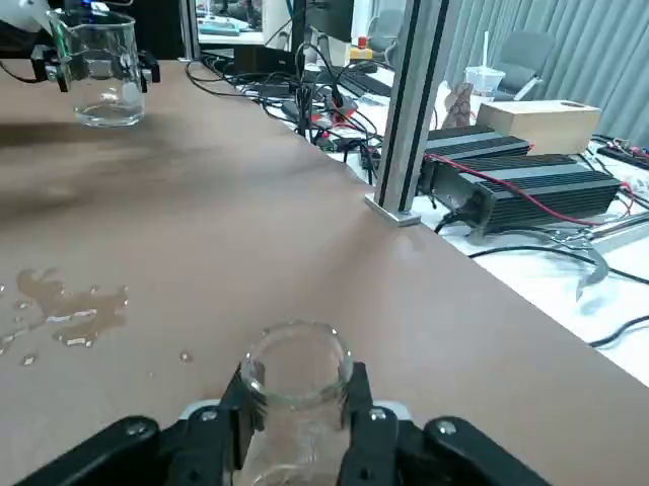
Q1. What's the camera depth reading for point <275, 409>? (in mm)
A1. 129 millimetres

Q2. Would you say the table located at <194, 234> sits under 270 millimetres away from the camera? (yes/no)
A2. No

